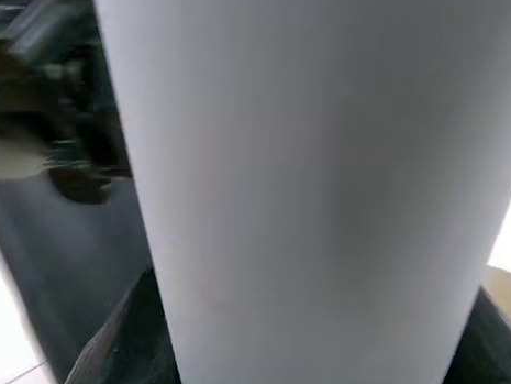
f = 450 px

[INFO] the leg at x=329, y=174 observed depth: 50 mm
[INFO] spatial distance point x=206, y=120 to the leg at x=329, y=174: 15 mm
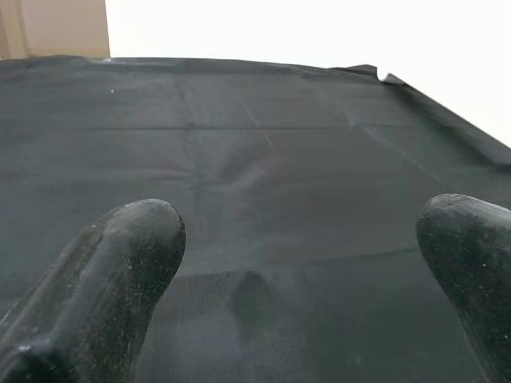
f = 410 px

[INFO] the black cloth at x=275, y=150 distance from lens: 395 mm
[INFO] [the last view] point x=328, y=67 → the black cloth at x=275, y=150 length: 403 mm
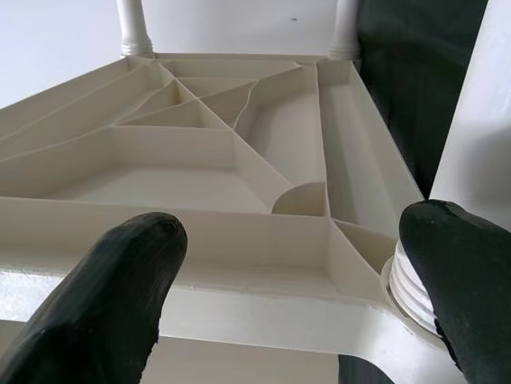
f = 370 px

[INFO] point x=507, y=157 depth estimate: 98 mm
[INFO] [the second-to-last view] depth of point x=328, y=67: 734 mm
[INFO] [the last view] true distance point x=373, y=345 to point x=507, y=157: 78 mm
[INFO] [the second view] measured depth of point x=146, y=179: 317 mm
